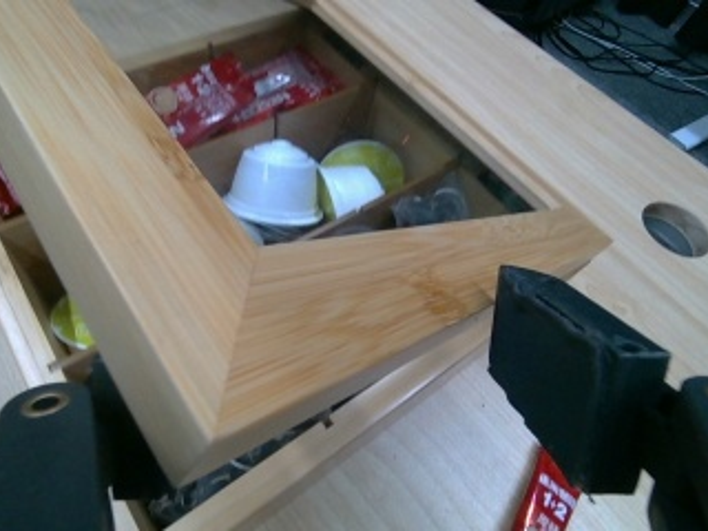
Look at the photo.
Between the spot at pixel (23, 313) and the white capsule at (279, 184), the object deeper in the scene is the white capsule at (279, 184).
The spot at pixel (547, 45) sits 1710 mm from the camera.
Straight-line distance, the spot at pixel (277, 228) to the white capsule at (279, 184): 21 mm.
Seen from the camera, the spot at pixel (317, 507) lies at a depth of 220 mm.
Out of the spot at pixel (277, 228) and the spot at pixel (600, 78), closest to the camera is the spot at pixel (277, 228).
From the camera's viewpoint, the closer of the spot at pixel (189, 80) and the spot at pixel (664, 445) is the spot at pixel (664, 445).
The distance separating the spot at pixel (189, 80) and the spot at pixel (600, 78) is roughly 1742 mm.
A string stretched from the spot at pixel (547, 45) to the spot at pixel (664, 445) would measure 1918 mm.
